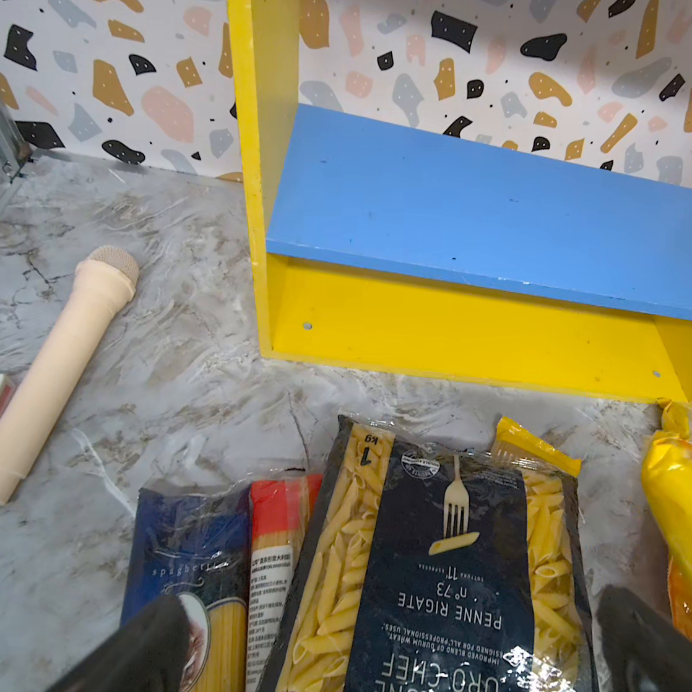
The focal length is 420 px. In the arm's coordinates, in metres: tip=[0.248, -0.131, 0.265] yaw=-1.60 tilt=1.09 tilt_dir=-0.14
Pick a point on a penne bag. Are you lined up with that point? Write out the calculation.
Penne bag: pixel (451, 570)
Going straight down, the gripper lands at: (322, 670)
Error right in the picture ≈ 0.079 m
Error up in the picture ≈ 0.050 m
Picture right, in the arm's axes = (cos(yaw), sin(yaw)) = (cos(-1.60), sin(-1.60)) = (-0.029, -1.000)
Picture up, in the arm's axes = (-sin(yaw), cos(yaw)) = (1.000, -0.029)
Move = error right * picture right + error up * picture up = 0.079 * (-0.029, -1.000) + 0.050 * (1.000, -0.029) = (0.048, -0.080) m
Goal = tip + move = (0.248, -0.131) + (0.048, -0.080) = (0.296, -0.211) m
Length of the move = sqrt(0.048^2 + (-0.080)^2) = 0.093 m
Lined up (within 0.02 m)? 0.093 >= 0.02, so no
